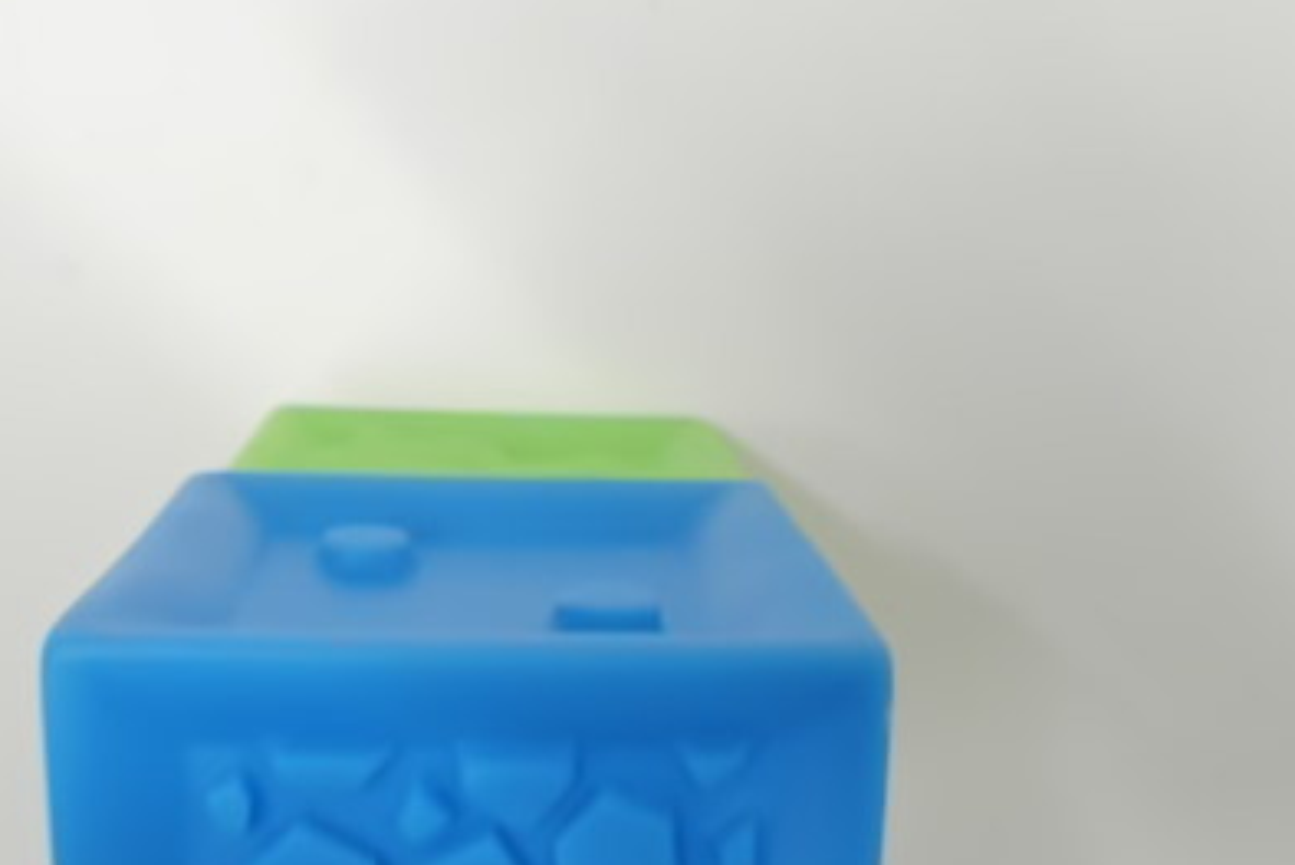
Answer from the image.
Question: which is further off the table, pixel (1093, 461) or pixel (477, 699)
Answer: pixel (477, 699)

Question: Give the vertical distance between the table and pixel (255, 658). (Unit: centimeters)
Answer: 9.9

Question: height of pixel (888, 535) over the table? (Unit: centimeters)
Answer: 0.0

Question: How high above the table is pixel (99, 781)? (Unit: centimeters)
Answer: 10.0

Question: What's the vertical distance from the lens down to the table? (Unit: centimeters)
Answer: 19.9

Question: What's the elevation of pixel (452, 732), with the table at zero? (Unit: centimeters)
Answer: 9.9

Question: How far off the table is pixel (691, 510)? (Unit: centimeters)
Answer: 5.3

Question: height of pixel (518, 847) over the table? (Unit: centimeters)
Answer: 9.9

